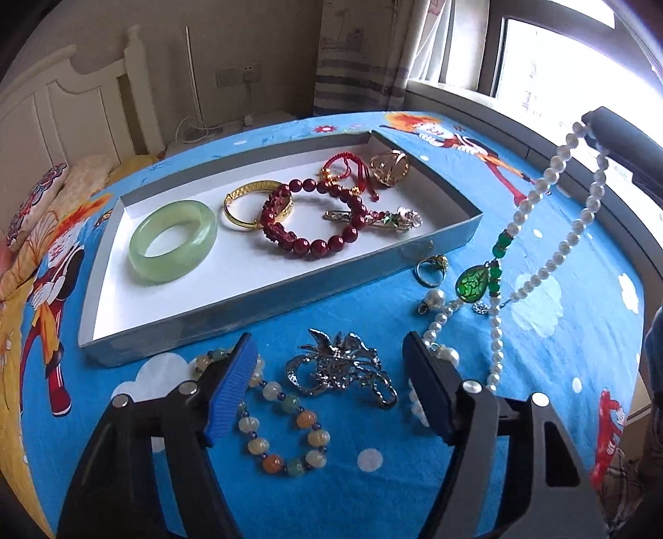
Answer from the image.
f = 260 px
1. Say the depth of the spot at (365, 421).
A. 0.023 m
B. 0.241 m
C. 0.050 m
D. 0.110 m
D. 0.110 m
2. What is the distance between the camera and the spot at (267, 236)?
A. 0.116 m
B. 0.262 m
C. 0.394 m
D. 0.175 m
D. 0.175 m
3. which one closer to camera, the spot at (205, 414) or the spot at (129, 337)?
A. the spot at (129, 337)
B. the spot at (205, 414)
B. the spot at (205, 414)
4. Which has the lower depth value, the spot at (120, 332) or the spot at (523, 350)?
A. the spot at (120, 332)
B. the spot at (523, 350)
A. the spot at (120, 332)
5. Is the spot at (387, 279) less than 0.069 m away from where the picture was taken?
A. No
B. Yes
A. No
